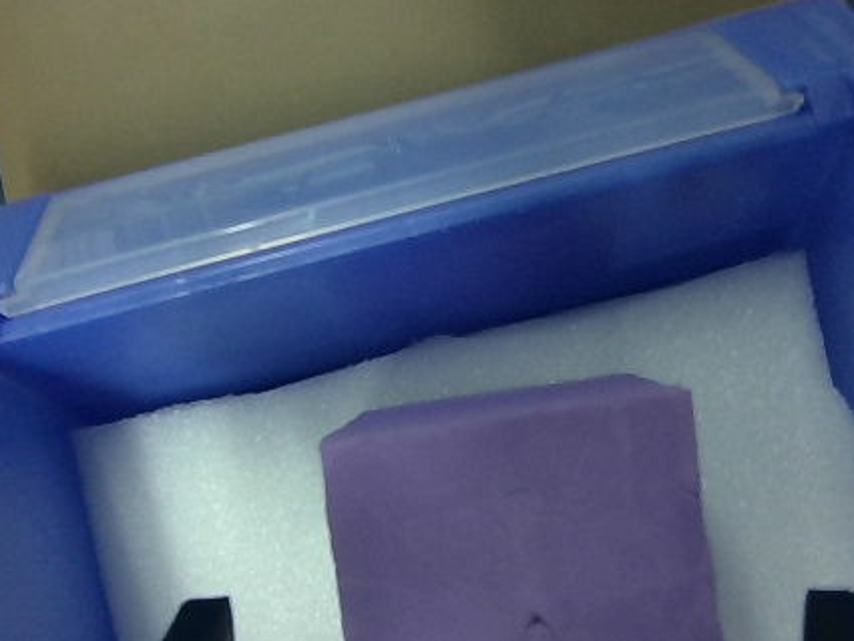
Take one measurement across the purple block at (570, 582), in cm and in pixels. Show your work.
Actual size ~ 5.8 cm
Endpoints: (341, 614), (710, 564)
Apparent size = sqrt((710 - 341)**2 + (614 - 564)**2) = 372 px
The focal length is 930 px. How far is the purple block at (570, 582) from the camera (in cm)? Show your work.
Distance = focal length * actual size / apparent size = 930 * 5.8 / 372 = 14.5 cm
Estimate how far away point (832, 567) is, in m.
0.20
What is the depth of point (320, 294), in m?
0.19
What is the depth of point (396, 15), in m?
0.25
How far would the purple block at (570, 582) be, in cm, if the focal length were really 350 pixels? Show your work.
Distance = focal length * actual size / apparent size = 350 * 5.8 / 372 = 5.5 cm
